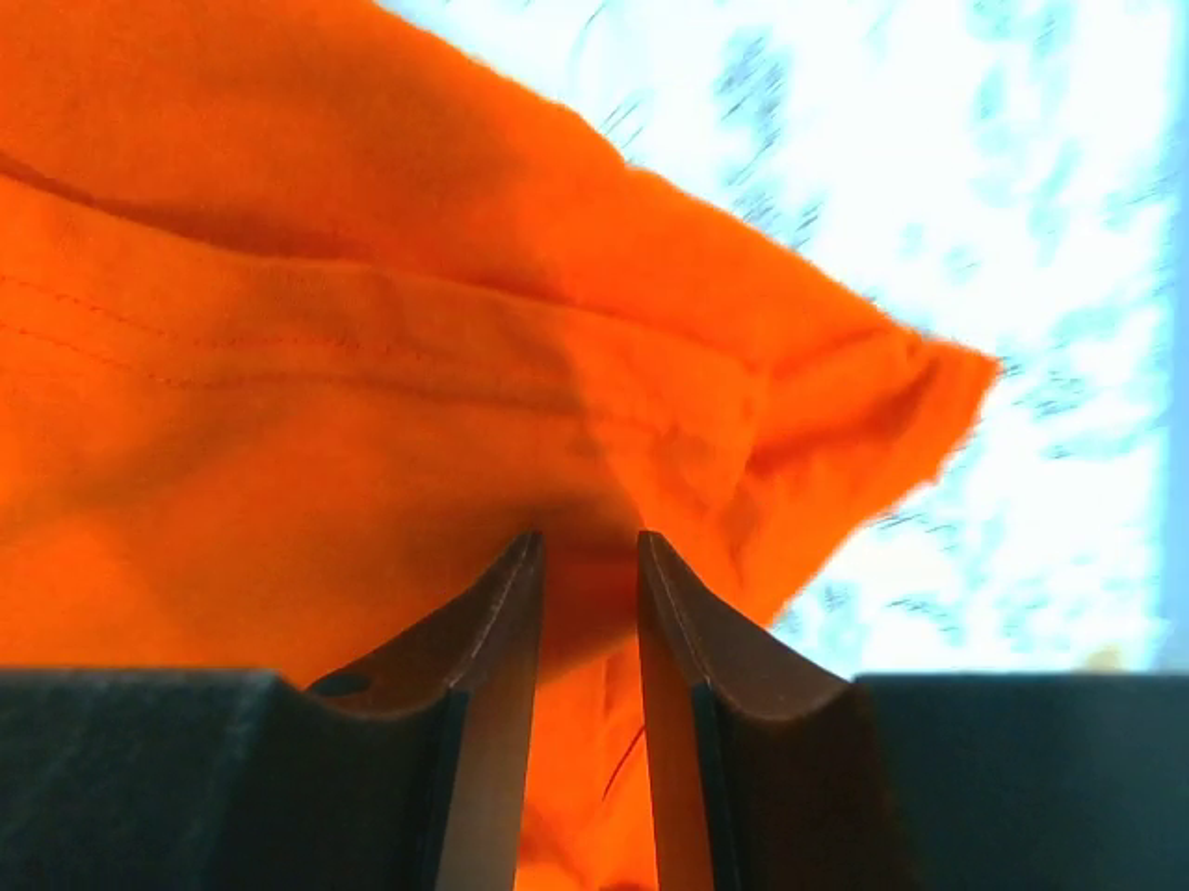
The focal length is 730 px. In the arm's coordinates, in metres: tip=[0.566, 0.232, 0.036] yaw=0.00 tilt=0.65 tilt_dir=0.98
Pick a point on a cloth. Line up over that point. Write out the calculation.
Cloth: pixel (353, 320)
Spot straight below the gripper: (573, 530)
Offset right in the picture ≈ -0.039 m
Offset up in the picture ≈ 0.047 m
Picture right, in the arm's axes = (cos(yaw), sin(yaw)) = (cos(0.00), sin(0.00)) = (1.000, 0.000)
Picture up, in the arm's axes = (-sin(yaw), cos(yaw)) = (0.000, 1.000)
Move = offset right × picture right + offset up × picture up = -0.039 × (1.000, 0.000) + 0.047 × (0.000, 1.000) = (-0.039, 0.047) m
Target = tip + move = (0.566, 0.232) + (-0.039, 0.047) = (0.527, 0.279) m
Length of the move = √((-0.039)² + 0.047²) = 0.061 m
Lined up already (within 0.02 m)? 0.061 ≥ 0.02, so no
